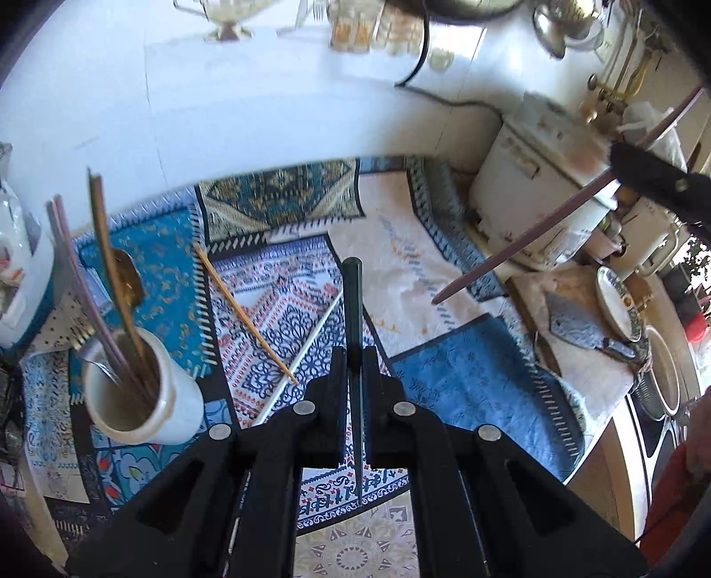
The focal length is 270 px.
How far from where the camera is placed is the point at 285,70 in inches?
9.42

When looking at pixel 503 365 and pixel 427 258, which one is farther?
pixel 427 258

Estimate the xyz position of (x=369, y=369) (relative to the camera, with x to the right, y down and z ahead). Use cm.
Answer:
(0.5, 3.2, 10.1)

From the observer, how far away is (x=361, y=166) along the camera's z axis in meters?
0.400

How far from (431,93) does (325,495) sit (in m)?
0.523

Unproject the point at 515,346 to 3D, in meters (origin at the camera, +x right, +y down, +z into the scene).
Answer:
(0.210, 0.079, 0.311)

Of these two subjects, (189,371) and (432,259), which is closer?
(189,371)

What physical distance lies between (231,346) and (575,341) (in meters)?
0.492

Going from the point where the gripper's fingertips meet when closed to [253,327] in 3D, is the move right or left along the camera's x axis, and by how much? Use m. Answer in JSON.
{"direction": "left", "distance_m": 0.109}

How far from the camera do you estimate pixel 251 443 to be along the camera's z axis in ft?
0.217

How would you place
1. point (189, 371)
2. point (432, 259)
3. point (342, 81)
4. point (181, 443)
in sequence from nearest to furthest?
point (181, 443)
point (189, 371)
point (342, 81)
point (432, 259)

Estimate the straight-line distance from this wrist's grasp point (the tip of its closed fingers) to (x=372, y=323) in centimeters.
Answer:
18.1

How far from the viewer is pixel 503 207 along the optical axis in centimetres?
38.3

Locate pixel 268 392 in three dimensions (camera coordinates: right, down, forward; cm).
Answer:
(-8.7, 10.5, 24.6)

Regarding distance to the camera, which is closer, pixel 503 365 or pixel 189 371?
pixel 189 371

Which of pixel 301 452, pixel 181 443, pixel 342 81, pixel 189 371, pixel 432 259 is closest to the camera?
pixel 301 452

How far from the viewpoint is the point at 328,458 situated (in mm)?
66

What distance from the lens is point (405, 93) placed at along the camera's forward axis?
0.318 m

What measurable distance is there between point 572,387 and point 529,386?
8.8 cm

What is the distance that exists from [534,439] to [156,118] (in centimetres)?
61.7

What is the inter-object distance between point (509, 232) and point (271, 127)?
390 millimetres

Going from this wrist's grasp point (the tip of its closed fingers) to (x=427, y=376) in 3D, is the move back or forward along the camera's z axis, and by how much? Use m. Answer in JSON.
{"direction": "forward", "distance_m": 0.158}

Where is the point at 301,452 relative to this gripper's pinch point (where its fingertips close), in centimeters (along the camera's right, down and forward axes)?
(-1.5, 1.2, -6.5)

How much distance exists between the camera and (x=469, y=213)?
17.45 inches

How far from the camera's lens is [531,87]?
1.125 ft

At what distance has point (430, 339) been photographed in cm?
31.6

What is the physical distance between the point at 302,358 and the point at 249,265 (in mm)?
136
